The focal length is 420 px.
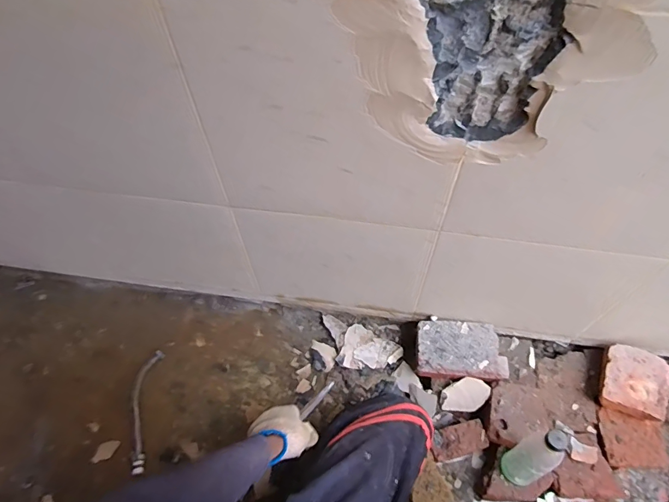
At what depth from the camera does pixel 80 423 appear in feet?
2.764

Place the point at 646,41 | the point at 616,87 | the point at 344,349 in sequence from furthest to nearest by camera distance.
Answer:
the point at 344,349 → the point at 616,87 → the point at 646,41

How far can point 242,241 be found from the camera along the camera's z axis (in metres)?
0.741

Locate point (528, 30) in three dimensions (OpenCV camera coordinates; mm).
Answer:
(182, -206, 389)

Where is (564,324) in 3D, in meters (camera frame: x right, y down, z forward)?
(0.447, 0.143, 0.804)

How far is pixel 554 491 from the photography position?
28.93 inches

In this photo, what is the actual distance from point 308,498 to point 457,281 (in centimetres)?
41.3

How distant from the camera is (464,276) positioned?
71.2 cm

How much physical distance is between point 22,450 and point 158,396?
25.3cm

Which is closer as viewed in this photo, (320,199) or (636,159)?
(636,159)

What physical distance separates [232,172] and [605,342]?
0.778 m

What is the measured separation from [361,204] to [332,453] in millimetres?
373

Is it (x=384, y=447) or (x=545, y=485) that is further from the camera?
(x=545, y=485)

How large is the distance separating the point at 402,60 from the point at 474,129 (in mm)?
125

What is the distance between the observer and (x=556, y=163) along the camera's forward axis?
1.613ft

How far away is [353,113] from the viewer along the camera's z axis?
477 millimetres

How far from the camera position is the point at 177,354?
35.31 inches

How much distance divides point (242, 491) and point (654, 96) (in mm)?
609

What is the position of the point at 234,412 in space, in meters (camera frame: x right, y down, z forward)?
(-0.204, 0.328, 0.847)

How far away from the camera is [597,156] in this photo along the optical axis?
0.478 metres

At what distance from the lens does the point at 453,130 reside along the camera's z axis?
486 mm

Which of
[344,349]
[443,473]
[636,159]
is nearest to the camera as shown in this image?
[636,159]

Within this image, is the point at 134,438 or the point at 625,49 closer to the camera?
the point at 625,49
